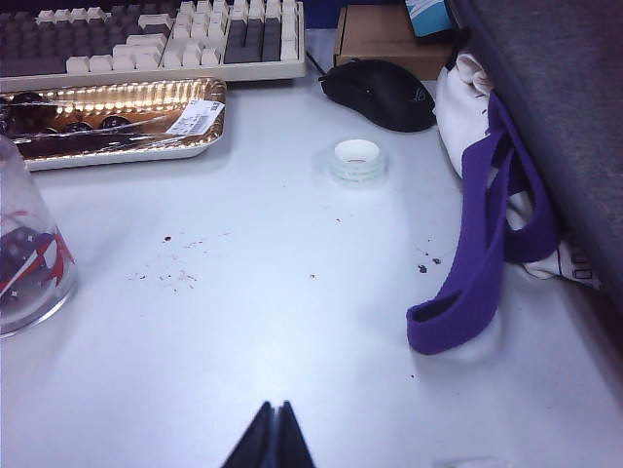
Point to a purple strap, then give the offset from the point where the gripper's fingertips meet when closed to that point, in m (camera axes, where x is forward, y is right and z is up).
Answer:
(483,258), offset (0.134, 0.095, 0.024)

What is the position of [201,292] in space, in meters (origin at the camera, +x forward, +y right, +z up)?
(0.270, -0.071, -0.037)

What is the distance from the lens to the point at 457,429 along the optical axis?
0.676 ft

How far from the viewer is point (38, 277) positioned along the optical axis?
0.805 ft

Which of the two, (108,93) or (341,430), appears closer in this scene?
(341,430)

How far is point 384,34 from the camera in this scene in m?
0.507

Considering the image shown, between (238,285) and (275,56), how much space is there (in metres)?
0.275

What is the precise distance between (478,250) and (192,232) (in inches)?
7.45

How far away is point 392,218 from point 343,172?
5.9 centimetres

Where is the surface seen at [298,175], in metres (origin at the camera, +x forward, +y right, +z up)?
(0.359, -0.015, 0.047)

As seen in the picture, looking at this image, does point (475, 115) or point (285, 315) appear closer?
point (285, 315)

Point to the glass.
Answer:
(29, 258)

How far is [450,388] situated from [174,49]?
1.389 ft

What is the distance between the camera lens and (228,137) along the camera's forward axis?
0.404 meters

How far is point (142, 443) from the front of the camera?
20.5 centimetres

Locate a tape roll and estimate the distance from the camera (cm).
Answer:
(355, 160), 35.8 cm

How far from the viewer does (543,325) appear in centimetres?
24.7

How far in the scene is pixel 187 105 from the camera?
16.01 inches

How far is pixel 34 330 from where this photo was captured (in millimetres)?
253

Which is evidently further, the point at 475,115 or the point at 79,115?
the point at 79,115
